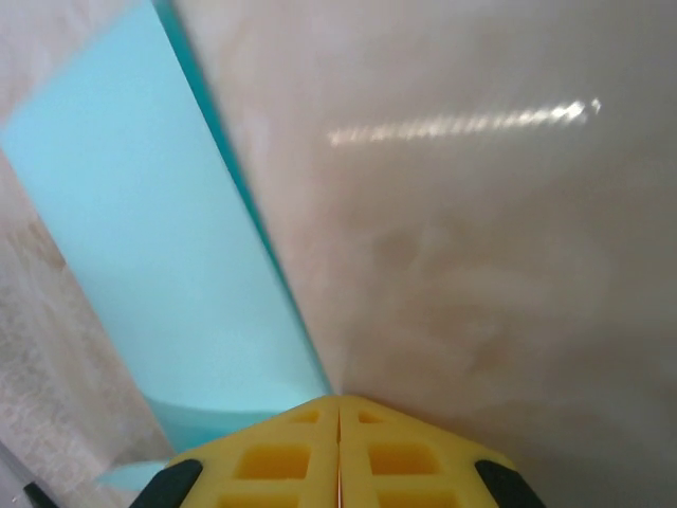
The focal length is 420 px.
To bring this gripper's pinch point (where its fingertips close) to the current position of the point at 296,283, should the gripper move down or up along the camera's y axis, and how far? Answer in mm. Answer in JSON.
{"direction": "up", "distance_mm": 30}

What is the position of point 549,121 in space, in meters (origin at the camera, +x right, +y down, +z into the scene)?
(0.026, -0.017, 0.051)

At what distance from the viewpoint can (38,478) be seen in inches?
16.72

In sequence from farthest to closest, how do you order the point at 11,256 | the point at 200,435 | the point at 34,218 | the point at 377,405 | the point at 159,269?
the point at 11,256, the point at 34,218, the point at 200,435, the point at 159,269, the point at 377,405

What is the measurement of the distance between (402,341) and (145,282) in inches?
3.47

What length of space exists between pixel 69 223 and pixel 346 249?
0.119 metres

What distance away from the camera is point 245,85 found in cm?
7.8

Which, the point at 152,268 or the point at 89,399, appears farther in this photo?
the point at 89,399

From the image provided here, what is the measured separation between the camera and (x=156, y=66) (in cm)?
9.0

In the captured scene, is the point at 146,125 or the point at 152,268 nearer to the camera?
the point at 146,125

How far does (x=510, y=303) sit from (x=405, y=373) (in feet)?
0.087

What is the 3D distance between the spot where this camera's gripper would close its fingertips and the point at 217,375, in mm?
47

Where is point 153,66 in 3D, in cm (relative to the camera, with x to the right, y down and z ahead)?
(-4.1, -4.2, 9.0)

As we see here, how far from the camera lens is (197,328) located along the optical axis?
0.120 m

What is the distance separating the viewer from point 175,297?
12.1cm

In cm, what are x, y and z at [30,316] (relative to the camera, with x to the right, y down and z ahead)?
(-16.7, 3.2, 22.3)

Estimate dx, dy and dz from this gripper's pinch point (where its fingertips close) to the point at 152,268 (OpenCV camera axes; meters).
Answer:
(-0.056, -0.032, 0.029)

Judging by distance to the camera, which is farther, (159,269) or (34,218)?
(34,218)

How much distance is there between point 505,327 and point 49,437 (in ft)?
1.236

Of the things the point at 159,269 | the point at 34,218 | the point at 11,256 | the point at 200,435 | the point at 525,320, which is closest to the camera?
the point at 525,320

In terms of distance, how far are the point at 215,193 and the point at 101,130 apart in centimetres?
4.6

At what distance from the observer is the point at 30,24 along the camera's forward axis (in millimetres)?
114

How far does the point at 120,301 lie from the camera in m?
0.144

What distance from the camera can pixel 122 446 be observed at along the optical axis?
0.689 ft

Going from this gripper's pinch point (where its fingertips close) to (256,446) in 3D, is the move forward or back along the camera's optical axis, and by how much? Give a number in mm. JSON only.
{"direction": "back", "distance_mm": 24}

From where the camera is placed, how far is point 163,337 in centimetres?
13.4
